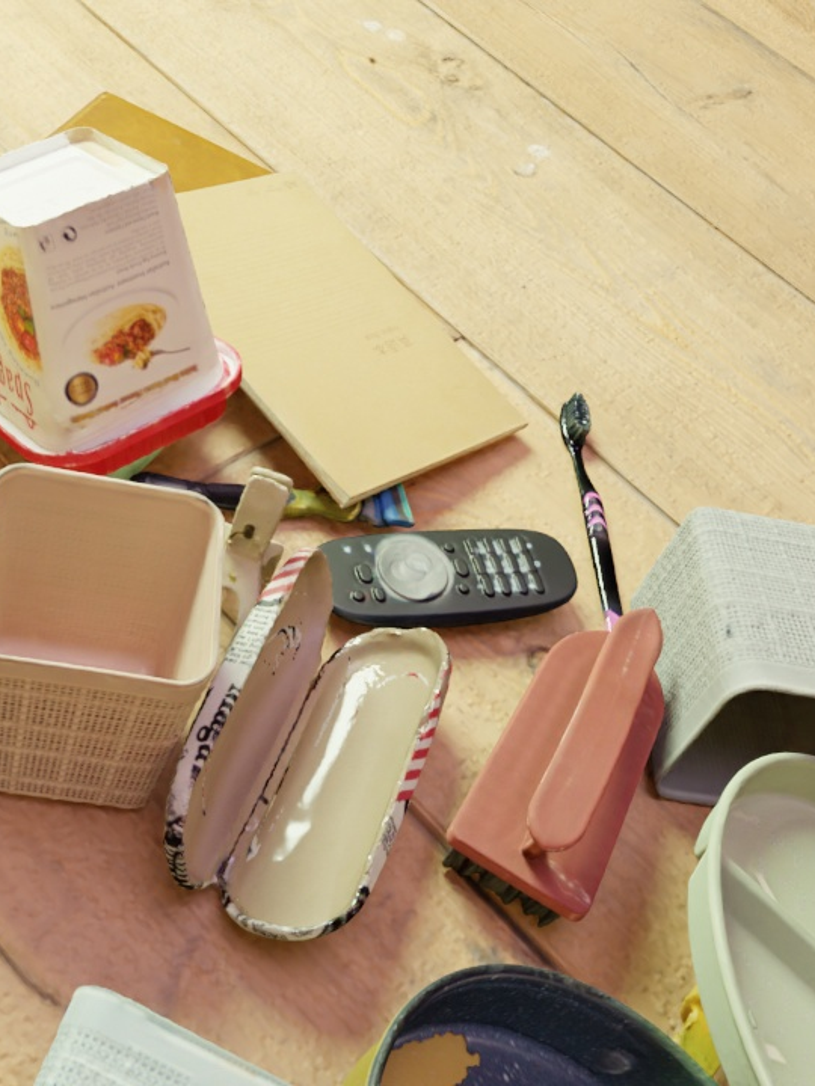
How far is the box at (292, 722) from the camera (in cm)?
56.1
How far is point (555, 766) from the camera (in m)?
0.564
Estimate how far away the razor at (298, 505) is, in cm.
67.4
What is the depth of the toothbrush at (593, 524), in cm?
71.7
